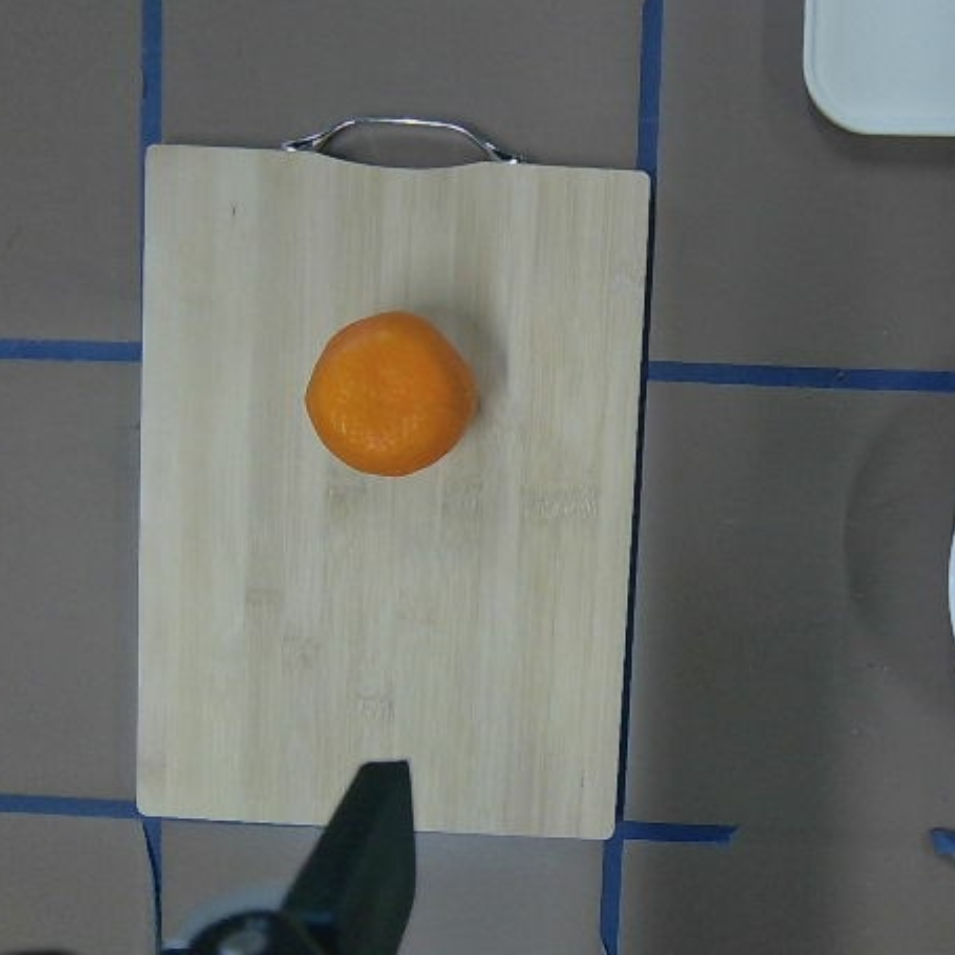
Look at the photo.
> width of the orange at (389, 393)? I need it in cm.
7.1 cm.
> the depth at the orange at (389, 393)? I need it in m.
0.411 m.
